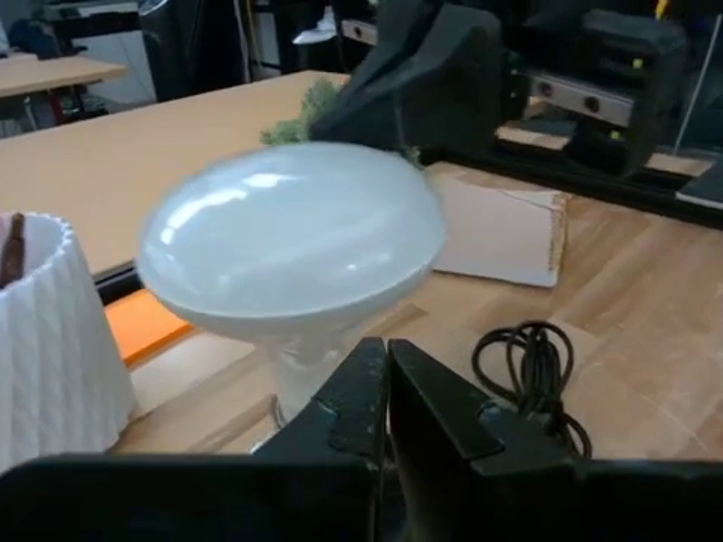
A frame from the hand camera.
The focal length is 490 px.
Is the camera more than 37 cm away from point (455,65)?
no
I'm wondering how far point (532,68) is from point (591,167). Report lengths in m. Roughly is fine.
0.05 m
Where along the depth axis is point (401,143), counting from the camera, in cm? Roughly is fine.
21 cm
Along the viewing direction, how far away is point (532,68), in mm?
201 mm
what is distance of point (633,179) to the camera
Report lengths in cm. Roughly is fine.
55 cm
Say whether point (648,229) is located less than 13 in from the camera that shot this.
no
